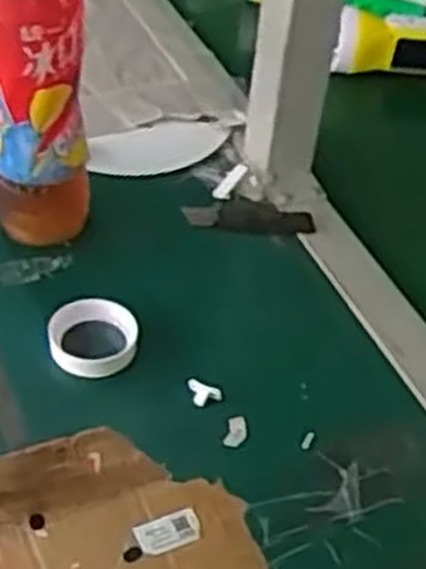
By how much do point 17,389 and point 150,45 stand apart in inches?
16.77

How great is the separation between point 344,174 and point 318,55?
22.6 centimetres

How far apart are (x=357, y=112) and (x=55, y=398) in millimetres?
442

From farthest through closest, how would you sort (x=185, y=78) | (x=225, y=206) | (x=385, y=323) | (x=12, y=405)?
(x=185, y=78) → (x=225, y=206) → (x=385, y=323) → (x=12, y=405)

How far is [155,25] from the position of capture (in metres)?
0.901

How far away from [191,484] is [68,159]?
0.757ft

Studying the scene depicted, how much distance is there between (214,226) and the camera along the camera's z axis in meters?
0.711

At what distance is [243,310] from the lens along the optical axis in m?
0.642

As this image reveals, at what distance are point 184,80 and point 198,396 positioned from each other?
369 mm

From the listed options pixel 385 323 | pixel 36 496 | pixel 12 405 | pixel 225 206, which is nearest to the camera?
pixel 36 496

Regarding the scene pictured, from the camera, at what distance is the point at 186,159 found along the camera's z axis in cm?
76.3

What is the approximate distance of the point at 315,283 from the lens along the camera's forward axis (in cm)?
66.6

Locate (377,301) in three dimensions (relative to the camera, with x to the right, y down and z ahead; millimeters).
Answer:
(109, 12, 647)

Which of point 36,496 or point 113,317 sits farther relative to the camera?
point 113,317

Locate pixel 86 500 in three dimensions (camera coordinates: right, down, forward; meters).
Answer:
(-0.069, 0.118, 0.519)

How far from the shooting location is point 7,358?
591mm

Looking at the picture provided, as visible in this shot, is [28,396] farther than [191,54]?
No

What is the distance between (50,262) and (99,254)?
36mm

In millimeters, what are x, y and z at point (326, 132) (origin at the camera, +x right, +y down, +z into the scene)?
(101, -134, 894)

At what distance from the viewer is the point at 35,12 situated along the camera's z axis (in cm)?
56.1

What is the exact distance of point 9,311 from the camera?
2.046 ft

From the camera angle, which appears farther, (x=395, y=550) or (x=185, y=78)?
(x=185, y=78)

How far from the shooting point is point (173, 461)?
1.798ft
